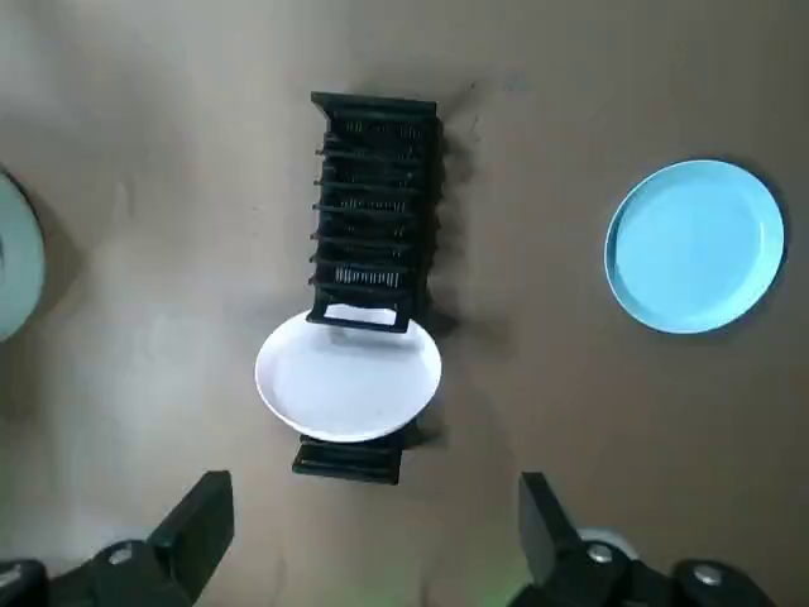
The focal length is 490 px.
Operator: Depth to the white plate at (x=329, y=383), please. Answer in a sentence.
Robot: The image puts the white plate at (x=329, y=383) at a depth of 501 millimetres.
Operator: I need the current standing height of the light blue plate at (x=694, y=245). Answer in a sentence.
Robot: As it sits, the light blue plate at (x=694, y=245) is 15 millimetres tall.
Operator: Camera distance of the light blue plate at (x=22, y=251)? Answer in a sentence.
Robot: The light blue plate at (x=22, y=251) sits 548 millimetres from the camera.
